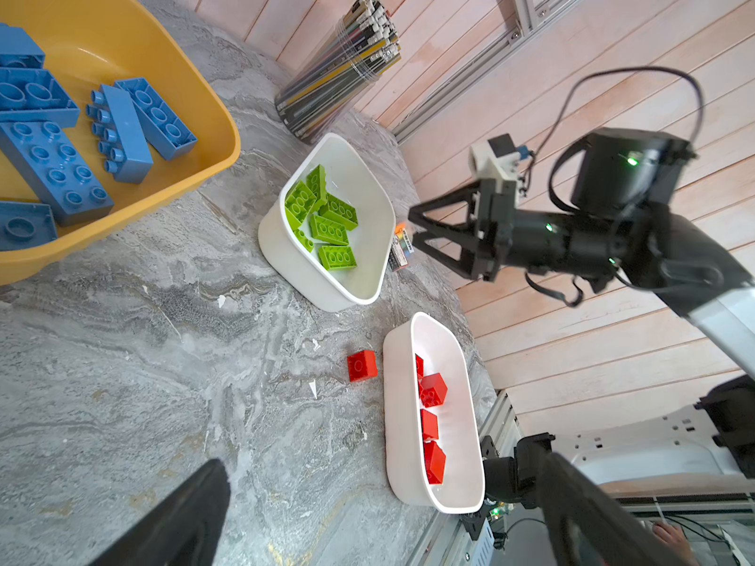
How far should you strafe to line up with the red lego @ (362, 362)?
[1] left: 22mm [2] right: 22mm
1

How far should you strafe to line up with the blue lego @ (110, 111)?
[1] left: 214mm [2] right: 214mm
1

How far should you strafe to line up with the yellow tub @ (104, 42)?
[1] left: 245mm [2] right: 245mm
1

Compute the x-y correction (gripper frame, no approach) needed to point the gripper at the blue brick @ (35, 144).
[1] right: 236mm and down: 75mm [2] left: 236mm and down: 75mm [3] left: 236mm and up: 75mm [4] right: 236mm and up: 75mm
3

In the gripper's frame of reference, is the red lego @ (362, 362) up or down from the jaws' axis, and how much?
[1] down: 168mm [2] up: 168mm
1

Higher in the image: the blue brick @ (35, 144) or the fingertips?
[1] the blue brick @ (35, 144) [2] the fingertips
1

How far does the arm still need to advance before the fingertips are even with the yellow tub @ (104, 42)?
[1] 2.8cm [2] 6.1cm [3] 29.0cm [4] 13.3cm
3

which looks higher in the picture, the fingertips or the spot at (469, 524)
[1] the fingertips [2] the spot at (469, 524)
1

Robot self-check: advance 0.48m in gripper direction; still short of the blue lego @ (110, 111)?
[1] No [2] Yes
1

